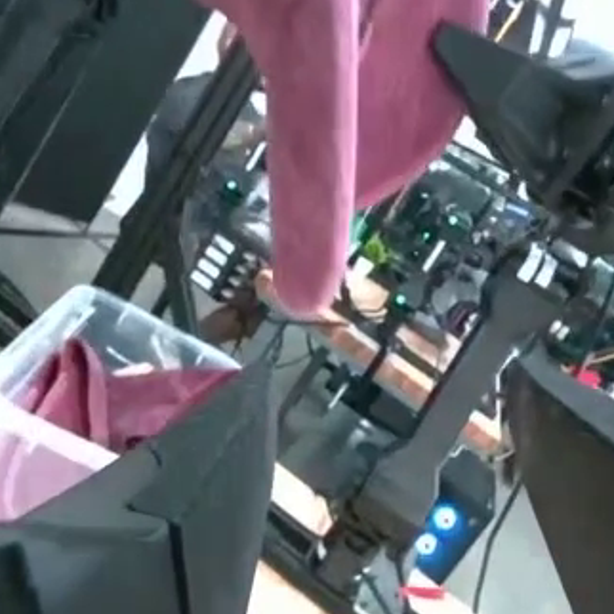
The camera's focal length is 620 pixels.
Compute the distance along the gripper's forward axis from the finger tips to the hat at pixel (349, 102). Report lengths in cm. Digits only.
5.6

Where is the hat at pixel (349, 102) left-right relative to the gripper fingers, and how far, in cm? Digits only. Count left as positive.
1.0

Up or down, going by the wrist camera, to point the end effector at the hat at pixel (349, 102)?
up

